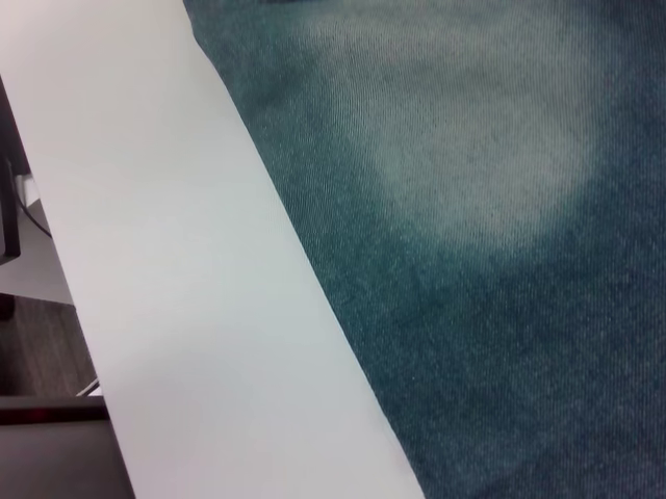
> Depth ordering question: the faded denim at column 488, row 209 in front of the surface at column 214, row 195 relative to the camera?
yes
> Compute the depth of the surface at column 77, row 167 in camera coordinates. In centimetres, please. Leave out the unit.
32.1
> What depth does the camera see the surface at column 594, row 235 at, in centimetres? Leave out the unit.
21.5
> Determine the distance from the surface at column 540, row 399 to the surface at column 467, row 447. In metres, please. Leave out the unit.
0.029
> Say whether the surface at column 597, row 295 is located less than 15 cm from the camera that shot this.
no
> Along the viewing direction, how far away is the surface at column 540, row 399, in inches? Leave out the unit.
8.3
